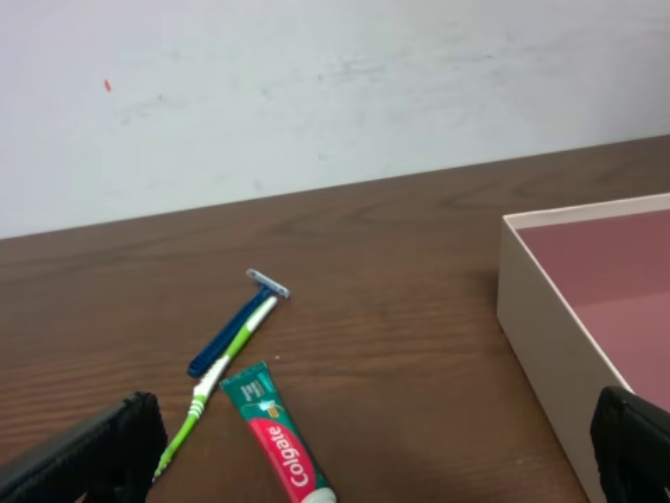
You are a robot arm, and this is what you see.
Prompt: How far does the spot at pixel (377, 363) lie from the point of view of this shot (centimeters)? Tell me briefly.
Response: Measured from the camera, the spot at pixel (377, 363) is 33.5 centimeters away.

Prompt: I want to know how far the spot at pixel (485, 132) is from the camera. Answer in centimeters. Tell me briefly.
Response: The spot at pixel (485, 132) is at a depth of 60.1 centimeters.

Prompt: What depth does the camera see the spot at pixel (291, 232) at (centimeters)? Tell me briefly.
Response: The spot at pixel (291, 232) sits 52.9 centimeters from the camera.

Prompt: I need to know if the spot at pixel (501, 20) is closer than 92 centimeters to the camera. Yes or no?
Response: Yes

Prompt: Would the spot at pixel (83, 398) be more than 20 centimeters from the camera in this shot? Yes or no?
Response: Yes

